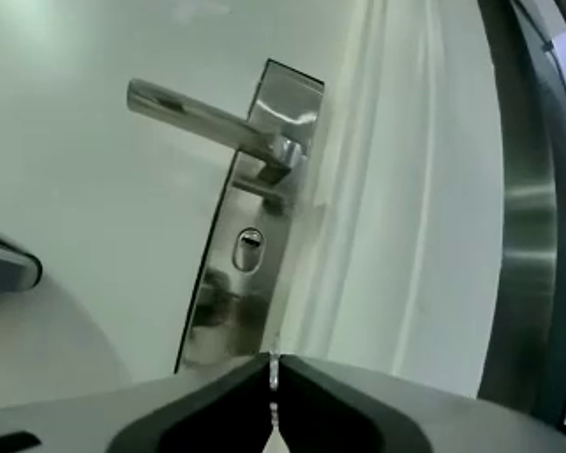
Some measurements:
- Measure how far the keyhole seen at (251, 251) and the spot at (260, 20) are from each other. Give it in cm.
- roughly 26.9 centimetres
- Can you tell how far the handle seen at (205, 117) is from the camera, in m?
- roughly 0.171 metres
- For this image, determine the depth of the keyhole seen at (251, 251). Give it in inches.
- roughly 9.0 inches
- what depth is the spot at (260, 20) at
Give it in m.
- roughly 0.270 metres
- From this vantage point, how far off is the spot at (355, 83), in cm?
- roughly 26.5 centimetres
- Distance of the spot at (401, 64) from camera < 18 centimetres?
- no
